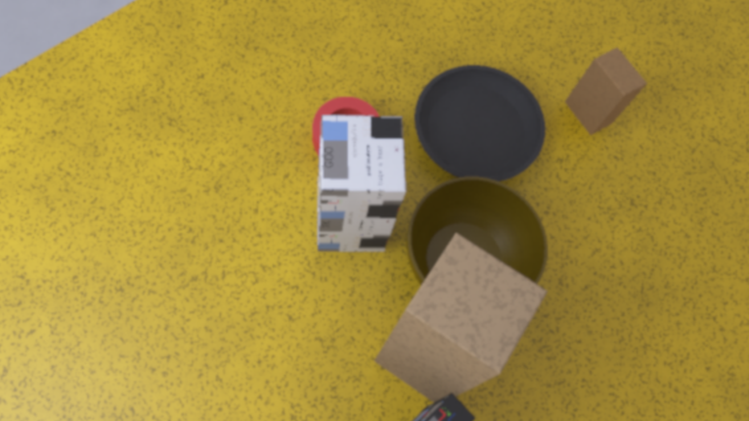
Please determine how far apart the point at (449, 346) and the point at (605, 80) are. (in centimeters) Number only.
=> 26.7
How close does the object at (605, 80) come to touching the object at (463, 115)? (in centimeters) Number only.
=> 2.9
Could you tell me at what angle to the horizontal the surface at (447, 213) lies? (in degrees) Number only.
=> 50
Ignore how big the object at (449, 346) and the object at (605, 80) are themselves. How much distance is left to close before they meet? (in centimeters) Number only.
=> 19.7
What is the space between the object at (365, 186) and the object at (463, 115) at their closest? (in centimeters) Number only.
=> 4.1
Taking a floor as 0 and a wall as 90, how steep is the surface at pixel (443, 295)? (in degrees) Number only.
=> 0
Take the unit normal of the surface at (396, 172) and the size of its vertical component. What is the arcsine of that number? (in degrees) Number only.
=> 89
